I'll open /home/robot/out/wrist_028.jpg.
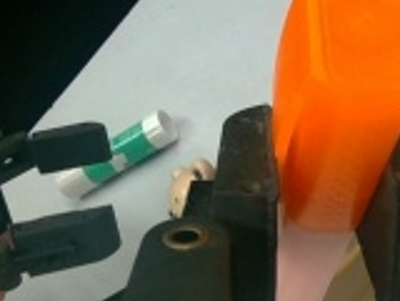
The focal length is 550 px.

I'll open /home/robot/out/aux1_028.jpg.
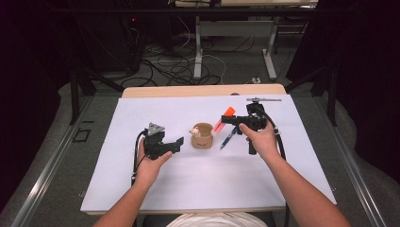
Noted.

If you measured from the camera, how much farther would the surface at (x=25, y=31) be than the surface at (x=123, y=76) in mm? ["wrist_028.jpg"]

Approx. 551 mm.

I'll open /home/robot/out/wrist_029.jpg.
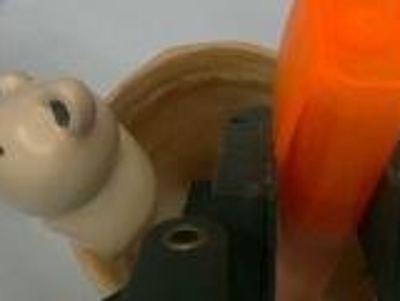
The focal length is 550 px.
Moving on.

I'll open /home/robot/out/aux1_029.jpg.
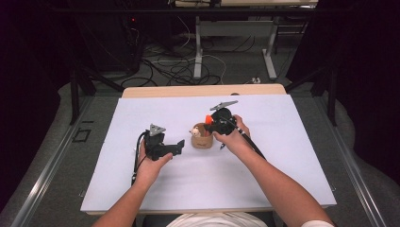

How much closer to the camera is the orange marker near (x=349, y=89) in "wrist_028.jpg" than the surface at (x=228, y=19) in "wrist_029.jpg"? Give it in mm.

165 mm.

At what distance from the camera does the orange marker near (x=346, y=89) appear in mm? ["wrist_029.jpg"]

Approx. 66 mm.

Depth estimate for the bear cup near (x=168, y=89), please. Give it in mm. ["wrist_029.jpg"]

Approx. 135 mm.

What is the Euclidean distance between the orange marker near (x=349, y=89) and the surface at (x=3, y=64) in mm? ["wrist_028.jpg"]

Approx. 1045 mm.

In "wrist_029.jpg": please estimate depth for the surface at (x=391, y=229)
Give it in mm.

Approx. 76 mm.

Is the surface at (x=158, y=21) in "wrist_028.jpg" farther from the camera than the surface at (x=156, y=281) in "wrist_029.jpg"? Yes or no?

Yes.

